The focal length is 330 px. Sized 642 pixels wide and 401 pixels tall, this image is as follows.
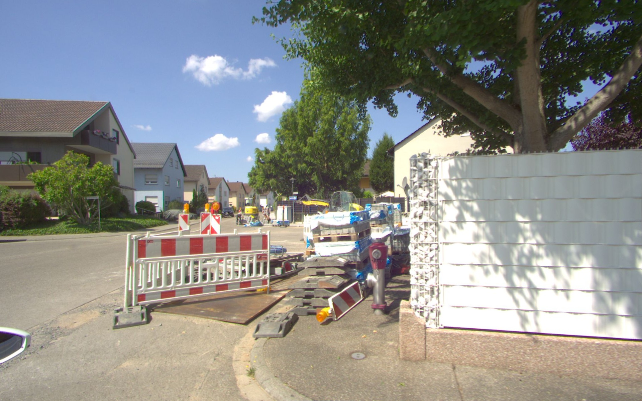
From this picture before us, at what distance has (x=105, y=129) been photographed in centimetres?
3014

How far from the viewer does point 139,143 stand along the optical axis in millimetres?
48545

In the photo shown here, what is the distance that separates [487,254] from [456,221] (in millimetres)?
410

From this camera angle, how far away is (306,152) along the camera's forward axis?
2933cm

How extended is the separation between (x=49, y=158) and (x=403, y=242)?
28468mm

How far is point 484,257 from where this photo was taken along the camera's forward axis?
3.13 m

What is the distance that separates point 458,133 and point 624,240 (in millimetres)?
4357

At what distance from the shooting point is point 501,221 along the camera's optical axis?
313 cm

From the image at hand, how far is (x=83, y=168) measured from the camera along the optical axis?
72.9ft

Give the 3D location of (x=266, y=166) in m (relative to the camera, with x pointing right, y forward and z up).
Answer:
(-5.64, 33.72, 3.98)

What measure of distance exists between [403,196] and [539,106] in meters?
26.2

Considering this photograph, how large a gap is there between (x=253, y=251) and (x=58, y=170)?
20463 mm

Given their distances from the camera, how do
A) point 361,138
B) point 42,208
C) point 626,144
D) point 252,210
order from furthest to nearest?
point 252,210, point 361,138, point 42,208, point 626,144

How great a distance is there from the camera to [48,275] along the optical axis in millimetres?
6907

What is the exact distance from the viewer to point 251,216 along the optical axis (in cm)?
3056

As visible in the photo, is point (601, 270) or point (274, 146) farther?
point (274, 146)

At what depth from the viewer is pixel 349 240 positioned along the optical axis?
5833 millimetres

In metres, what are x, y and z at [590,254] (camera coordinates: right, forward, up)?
(2.41, 2.94, -0.41)

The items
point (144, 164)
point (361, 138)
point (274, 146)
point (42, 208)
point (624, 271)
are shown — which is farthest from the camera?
point (144, 164)

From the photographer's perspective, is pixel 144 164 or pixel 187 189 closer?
pixel 144 164

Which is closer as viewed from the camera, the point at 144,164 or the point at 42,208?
the point at 42,208

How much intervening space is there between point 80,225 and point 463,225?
77.7 feet

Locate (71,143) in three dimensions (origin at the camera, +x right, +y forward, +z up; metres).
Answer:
(-19.50, 25.64, 4.73)
